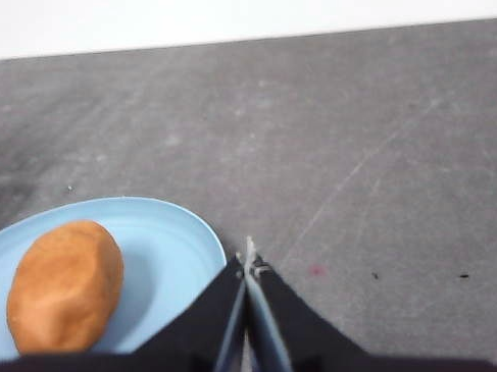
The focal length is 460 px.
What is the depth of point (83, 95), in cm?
63.3
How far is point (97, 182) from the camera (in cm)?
43.3
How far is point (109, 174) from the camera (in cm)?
44.4
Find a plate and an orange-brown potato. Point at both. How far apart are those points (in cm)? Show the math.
Plate: pixel (172, 254), depth ≈ 32.8 cm
Orange-brown potato: pixel (63, 296), depth ≈ 23.8 cm
Gap across the image ≈ 4.2 cm
Depth gap = 32.8 - 23.8 = 9.0 cm
Total distance = √(gap across the image² + depth gap²) = √(4.2² + 9.0²) = 9.9 cm
